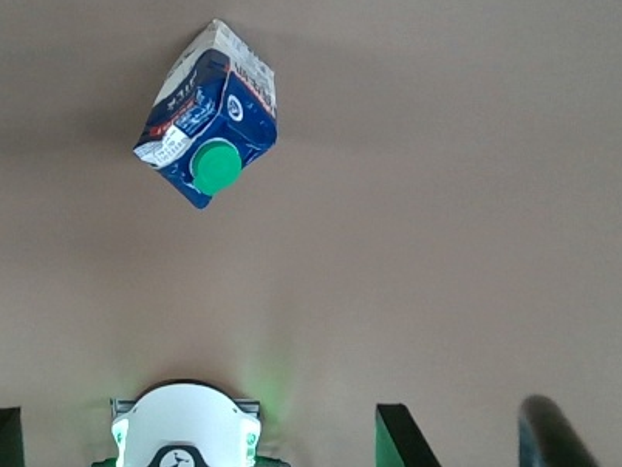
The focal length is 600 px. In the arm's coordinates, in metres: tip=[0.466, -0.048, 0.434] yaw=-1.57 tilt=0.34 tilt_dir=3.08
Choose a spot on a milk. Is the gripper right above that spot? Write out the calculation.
Milk: pixel (212, 118)
Spot straight below the gripper: (225, 124)
Gap right in the image ≈ -0.008 m
Gap up in the image ≈ 0.006 m
Image right, in the arm's axes = (cos(yaw), sin(yaw)) = (cos(-1.57), sin(-1.57)) = (0.001, -1.000)
Image up, in the arm's axes = (-sin(yaw), cos(yaw)) = (1.000, 0.001)
Move = gap right × image right + gap up × image up = -0.008 × (0.001, -1.000) + 0.006 × (1.000, 0.001) = (0.006, 0.008) m
New position = tip + move = (0.466, -0.048) + (0.006, 0.008) = (0.472, -0.040) m
Length of the move = √(0.006² + 0.008²) = 0.010 m
Lined up (within 0.02 m)? 0.010 < 0.02, so yes
